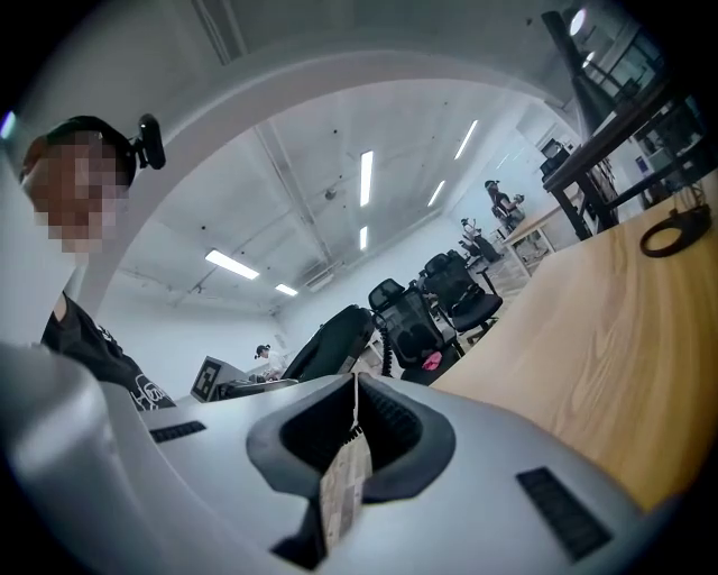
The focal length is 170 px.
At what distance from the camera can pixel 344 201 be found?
3644 millimetres

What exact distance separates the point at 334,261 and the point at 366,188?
2886 mm

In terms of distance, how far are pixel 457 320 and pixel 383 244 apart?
4027 millimetres

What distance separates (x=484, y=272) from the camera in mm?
1339

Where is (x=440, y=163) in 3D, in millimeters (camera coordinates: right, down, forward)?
(2487, -3852, 4218)

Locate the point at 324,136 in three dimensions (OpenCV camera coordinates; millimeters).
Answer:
(-525, -2322, 2044)

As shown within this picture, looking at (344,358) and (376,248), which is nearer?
(344,358)

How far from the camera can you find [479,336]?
4.906 feet

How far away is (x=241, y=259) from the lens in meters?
2.872

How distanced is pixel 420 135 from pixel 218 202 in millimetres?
4250

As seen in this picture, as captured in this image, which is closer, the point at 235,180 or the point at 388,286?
the point at 388,286

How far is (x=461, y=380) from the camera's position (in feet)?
1.210

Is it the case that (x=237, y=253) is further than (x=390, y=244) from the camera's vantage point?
No

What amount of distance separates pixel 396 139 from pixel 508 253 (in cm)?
380.0

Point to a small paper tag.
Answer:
[344,490]

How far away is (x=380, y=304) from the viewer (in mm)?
1437

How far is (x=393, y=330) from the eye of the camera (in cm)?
137.8

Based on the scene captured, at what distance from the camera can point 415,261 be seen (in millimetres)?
4884
